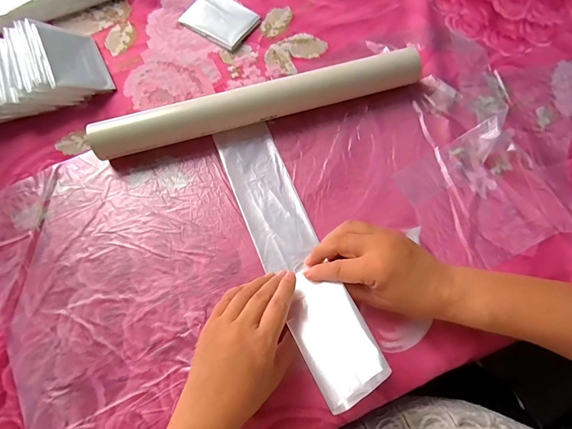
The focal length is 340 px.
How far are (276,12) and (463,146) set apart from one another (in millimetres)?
281

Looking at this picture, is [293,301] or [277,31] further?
[277,31]

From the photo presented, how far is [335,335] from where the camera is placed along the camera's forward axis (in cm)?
27.6

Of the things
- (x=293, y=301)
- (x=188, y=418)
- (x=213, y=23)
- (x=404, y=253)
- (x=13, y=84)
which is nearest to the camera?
(x=188, y=418)

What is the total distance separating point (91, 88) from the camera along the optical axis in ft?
1.249

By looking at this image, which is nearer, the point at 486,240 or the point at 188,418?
the point at 188,418

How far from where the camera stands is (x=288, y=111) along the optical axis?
0.376m

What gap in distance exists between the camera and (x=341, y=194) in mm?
364

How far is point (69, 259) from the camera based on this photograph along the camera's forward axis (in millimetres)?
340

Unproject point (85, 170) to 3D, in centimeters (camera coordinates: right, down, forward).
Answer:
(-22.1, -4.9, 36.9)

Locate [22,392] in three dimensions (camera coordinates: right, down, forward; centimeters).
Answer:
(-23.9, 16.1, 30.2)

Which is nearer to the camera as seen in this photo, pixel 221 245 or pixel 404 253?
pixel 404 253

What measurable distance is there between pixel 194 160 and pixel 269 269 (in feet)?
0.483

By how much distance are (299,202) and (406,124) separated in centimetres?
15.4

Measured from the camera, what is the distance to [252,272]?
33.8cm

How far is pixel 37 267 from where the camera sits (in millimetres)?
338

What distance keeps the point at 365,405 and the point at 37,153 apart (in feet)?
1.422

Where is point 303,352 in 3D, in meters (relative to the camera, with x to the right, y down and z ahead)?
(0.015, 0.115, 0.283)

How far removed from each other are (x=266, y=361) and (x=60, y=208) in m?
0.271

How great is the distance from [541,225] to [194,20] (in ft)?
1.518

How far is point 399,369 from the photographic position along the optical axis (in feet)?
1.045

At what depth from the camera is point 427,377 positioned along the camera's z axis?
31.7 centimetres

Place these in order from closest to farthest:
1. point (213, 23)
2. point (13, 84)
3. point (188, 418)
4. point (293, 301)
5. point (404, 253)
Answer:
point (188, 418) → point (404, 253) → point (293, 301) → point (13, 84) → point (213, 23)
